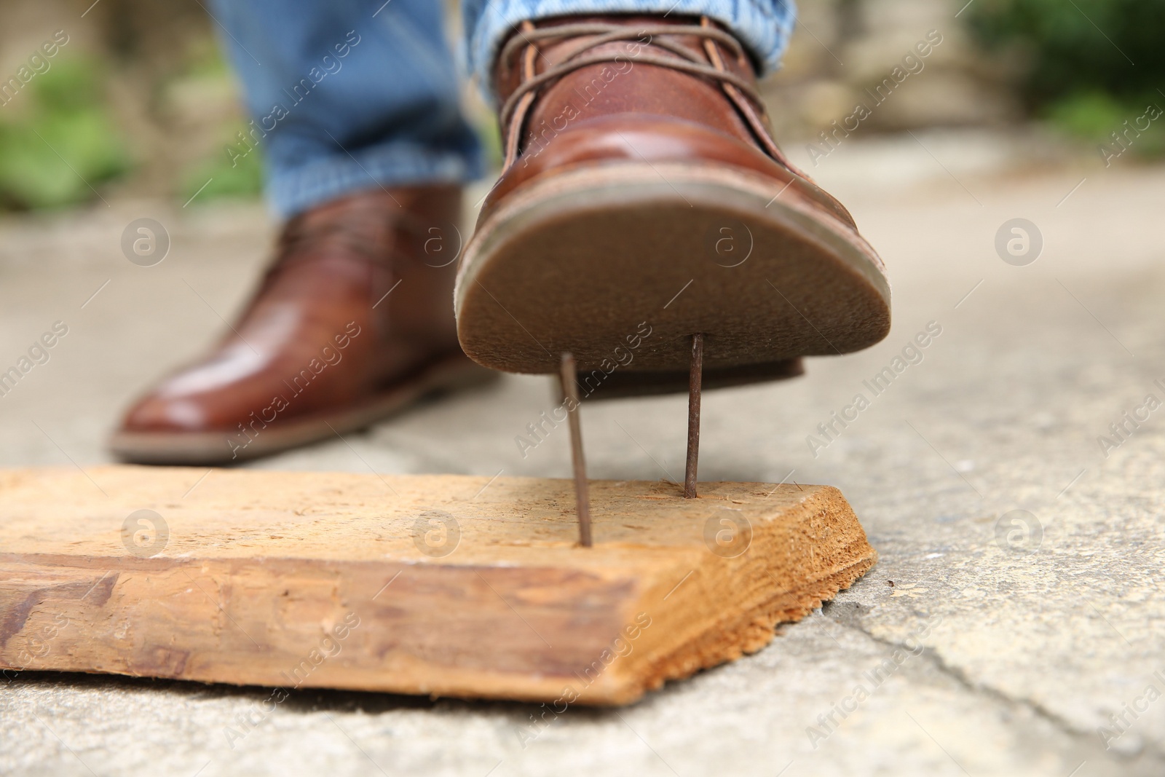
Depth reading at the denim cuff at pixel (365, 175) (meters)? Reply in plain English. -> I'd estimate 0.927 m.
